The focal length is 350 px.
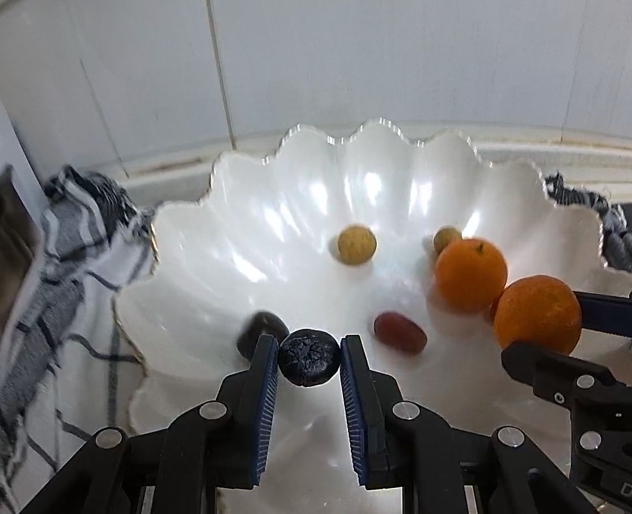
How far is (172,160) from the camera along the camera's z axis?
277 millimetres

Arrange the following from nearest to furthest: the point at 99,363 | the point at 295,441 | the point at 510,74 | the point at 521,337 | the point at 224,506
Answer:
the point at 224,506 < the point at 521,337 < the point at 295,441 < the point at 99,363 < the point at 510,74

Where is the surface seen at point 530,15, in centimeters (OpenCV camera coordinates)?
(18.8, -20.9, 20.4)

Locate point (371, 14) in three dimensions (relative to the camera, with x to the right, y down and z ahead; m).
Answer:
(0.042, -0.178, 0.210)

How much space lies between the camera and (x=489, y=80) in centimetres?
25.4

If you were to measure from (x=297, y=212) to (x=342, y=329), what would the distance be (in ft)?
0.294

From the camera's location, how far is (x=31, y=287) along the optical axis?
0.210 meters

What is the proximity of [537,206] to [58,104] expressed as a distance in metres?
0.388

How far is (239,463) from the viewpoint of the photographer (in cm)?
6.3

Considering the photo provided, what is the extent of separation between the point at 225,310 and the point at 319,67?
7.44 inches

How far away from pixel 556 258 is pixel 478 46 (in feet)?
0.598

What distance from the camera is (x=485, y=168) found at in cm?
24.0

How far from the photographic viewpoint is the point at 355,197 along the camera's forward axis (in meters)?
0.261

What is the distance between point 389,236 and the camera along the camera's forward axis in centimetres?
25.4

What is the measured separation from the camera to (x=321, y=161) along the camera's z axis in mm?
253

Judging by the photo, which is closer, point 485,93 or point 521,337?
point 521,337

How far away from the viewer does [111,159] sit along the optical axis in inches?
10.39

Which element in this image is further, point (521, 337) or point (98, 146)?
point (98, 146)

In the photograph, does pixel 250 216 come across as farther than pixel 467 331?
Yes

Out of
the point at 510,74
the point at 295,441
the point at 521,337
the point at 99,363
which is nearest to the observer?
the point at 521,337

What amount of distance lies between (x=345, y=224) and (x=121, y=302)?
0.165 meters

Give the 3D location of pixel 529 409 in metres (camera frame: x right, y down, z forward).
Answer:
(0.119, 0.084, 0.154)

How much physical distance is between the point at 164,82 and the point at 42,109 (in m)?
0.120
